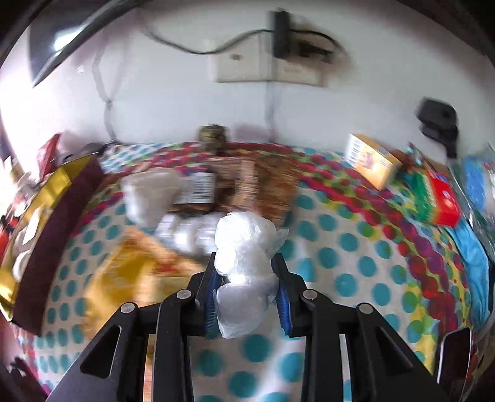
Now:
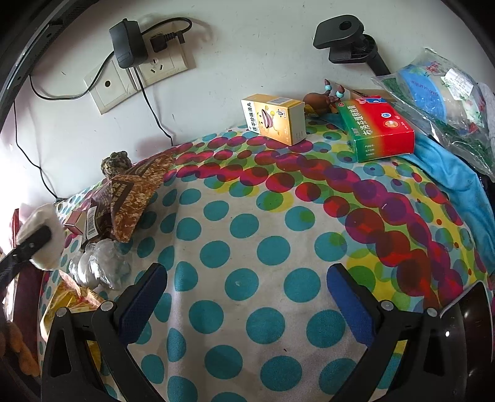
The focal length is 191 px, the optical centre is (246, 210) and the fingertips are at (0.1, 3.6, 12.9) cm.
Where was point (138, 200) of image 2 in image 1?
[273, 192]
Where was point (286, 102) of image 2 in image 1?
[388, 156]
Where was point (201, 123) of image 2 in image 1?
[305, 134]
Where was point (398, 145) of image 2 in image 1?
[446, 220]
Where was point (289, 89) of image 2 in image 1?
[384, 139]
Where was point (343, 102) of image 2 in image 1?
[419, 169]
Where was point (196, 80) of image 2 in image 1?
[320, 97]
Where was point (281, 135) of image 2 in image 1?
[374, 179]
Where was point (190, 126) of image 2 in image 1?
[295, 133]
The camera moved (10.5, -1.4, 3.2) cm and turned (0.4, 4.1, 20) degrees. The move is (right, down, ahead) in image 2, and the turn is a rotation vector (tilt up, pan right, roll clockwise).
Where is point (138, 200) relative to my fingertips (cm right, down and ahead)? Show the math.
In image 1: (273, 192)
Lens distortion: too large to triangulate
Depth by eye ≈ 14.7 cm
Right of the camera ≈ -9.4 cm
Down from the camera ≈ -0.9 cm
Offset = (right, down, depth) − fingertips = (-9.4, -0.9, 14.7) − (0.1, 3.6, 12.9) = (-9.5, -4.5, 1.8) cm
Would the fingertips close on that exact spot? no
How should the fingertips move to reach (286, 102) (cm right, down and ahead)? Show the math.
In image 1: (388, 156)
Lens distortion: too large to triangulate
Depth by eye ≈ 19.1 cm
Right of the camera ≈ 4.6 cm
Down from the camera ≈ -12.4 cm
Offset = (right, down, depth) − fingertips = (4.6, -12.4, 19.1) − (0.1, 3.6, 12.9) = (4.5, -16.0, 6.2) cm
Would the fingertips close on that exact spot? no
